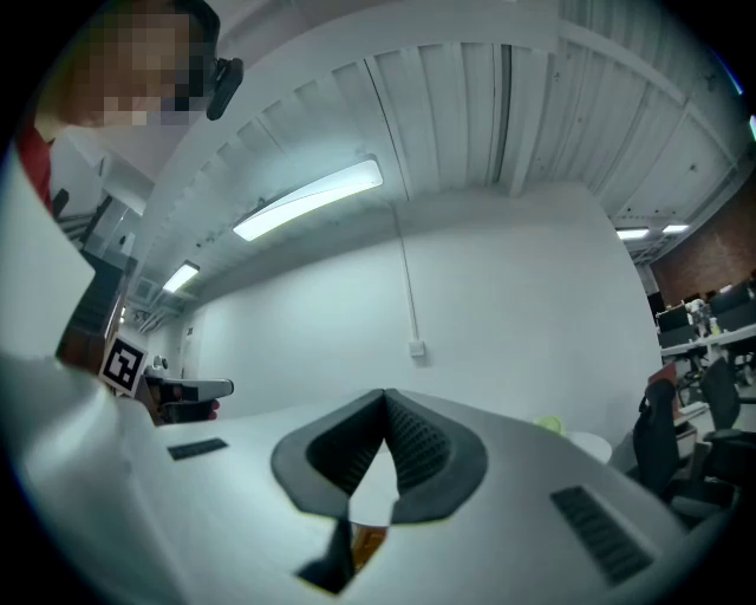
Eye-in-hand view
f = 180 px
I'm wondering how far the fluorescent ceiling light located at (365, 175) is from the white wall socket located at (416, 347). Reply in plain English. The actual distance between the white wall socket located at (416, 347) and the fluorescent ceiling light located at (365, 175) is close to 42.1 inches.
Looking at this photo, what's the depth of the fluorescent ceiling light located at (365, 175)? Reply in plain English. The camera sees the fluorescent ceiling light located at (365, 175) at a depth of 35.8 inches.
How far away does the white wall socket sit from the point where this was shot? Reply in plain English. The white wall socket sits 41.4 inches from the camera.
